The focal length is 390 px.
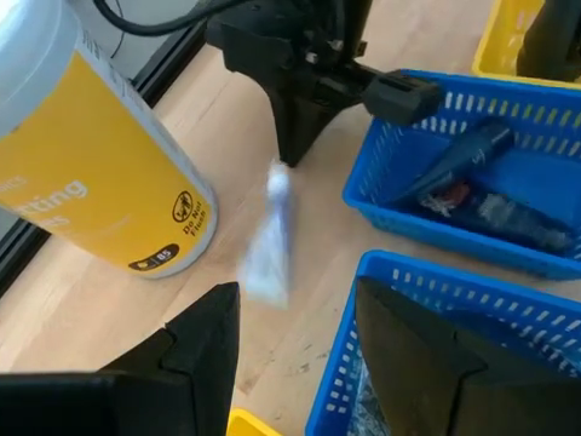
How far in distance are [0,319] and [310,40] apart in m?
0.360

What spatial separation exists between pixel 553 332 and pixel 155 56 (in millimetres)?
423

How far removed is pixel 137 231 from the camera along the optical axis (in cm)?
25.2

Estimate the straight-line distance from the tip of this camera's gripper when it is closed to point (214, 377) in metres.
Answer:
0.042

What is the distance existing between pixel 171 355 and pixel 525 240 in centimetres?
25.7

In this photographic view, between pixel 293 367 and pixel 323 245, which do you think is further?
pixel 323 245

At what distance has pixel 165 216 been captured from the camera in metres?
0.261

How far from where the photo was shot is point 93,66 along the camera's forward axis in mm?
185

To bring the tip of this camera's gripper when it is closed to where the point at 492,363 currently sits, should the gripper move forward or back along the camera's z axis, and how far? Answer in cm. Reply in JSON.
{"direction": "back", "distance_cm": 4.7}

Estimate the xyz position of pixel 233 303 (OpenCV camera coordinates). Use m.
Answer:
(-0.013, 0.019, 0.088)

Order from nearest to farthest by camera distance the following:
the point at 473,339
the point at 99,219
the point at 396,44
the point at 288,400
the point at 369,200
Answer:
the point at 473,339, the point at 99,219, the point at 288,400, the point at 369,200, the point at 396,44

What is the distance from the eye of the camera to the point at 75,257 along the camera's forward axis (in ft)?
1.149

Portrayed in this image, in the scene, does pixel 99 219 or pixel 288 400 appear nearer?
pixel 99 219

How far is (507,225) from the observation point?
0.854 ft

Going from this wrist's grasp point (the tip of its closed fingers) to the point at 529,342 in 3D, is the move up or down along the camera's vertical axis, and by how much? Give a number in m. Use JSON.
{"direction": "down", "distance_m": 0.051}

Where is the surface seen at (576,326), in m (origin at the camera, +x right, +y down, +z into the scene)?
(0.145, 0.056, 0.210)

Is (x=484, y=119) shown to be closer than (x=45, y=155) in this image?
No

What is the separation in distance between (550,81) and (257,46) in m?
0.185

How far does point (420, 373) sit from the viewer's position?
0.073 m

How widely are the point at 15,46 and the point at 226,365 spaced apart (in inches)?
6.08

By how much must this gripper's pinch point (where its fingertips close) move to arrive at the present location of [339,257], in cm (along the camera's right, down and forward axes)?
(3.5, 0.9, 18.7)

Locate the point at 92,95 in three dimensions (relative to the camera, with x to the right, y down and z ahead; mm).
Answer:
(-97, -60, 184)

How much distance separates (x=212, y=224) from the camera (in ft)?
1.049

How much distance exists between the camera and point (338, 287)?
11.32 inches

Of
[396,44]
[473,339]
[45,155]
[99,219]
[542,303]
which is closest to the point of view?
[473,339]

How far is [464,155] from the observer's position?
0.270 metres

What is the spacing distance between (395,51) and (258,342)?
0.283 meters
